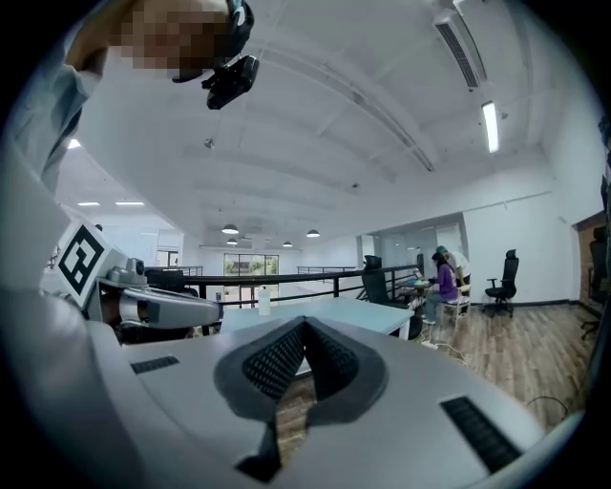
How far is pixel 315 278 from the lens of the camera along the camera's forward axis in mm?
1541

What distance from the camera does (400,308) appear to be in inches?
40.65

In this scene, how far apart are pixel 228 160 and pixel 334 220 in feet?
14.725

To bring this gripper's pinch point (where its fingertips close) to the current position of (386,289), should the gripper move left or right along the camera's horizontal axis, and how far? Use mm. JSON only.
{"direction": "right", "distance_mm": 932}

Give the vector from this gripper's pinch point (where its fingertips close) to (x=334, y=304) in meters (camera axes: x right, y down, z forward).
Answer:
(0.247, 0.482, 1.135)

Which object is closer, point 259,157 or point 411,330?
point 411,330

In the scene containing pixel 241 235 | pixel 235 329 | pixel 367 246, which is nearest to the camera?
pixel 235 329

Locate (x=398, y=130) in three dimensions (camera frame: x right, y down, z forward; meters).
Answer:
(1.693, -2.156, 2.002)

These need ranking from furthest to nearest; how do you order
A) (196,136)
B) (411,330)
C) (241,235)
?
(241,235) → (196,136) → (411,330)

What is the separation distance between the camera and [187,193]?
3.363 m

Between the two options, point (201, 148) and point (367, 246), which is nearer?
point (201, 148)

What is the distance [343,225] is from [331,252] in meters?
1.268

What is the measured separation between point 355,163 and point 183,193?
4.661 meters

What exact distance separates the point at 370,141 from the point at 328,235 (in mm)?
4199

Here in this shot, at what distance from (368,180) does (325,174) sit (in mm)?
1400

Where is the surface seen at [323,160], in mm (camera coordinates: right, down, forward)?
(374, -2111, 3288)

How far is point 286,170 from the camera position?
3.518m

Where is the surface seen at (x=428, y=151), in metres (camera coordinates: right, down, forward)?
(2.573, -2.016, 2.217)

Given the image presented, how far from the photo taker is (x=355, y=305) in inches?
46.12

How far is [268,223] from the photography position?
6.590 meters

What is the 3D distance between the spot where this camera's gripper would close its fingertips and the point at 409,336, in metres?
1.477

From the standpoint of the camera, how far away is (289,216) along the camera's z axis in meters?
6.529

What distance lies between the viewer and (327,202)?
5448 mm

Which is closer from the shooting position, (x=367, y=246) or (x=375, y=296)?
(x=375, y=296)

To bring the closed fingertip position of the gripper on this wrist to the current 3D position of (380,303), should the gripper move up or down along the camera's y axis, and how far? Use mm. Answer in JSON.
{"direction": "down", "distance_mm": 570}

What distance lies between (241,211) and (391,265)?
6.226 m

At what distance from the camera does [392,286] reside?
228.3cm
